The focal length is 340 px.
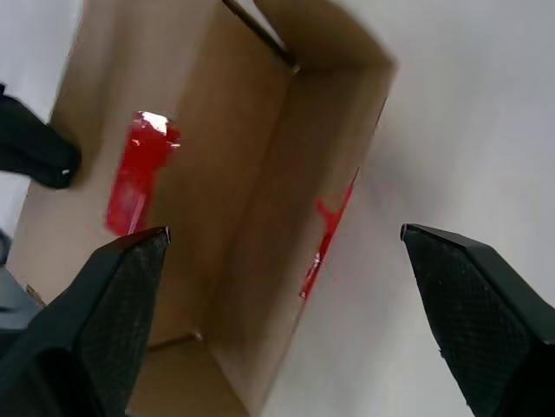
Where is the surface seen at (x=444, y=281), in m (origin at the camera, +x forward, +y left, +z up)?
(0.080, -0.042, -0.018)

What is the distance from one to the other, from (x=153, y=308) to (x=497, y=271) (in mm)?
80

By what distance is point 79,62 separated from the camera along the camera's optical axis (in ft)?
0.494

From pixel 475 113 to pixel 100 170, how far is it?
5.88 inches

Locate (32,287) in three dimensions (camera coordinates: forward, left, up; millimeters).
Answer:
(157, 110, -38)

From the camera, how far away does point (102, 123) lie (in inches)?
5.59

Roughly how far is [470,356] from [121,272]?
7.4 centimetres

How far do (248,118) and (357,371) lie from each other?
114 mm

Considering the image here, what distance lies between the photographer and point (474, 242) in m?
0.078

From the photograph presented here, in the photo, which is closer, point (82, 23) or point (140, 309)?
point (140, 309)

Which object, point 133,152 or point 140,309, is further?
point 133,152

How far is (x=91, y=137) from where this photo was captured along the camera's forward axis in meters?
0.145

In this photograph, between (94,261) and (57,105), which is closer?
(94,261)

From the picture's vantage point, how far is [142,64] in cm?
13.5

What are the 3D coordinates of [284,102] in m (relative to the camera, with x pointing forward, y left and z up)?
(0.162, -0.007, 0.048)

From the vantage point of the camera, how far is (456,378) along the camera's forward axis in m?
0.074

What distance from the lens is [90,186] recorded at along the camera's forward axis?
143 millimetres

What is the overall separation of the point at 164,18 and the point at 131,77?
26 mm

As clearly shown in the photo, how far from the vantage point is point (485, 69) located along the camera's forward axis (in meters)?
0.126

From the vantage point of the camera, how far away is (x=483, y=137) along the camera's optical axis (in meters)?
0.124

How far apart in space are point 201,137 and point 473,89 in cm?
10.6
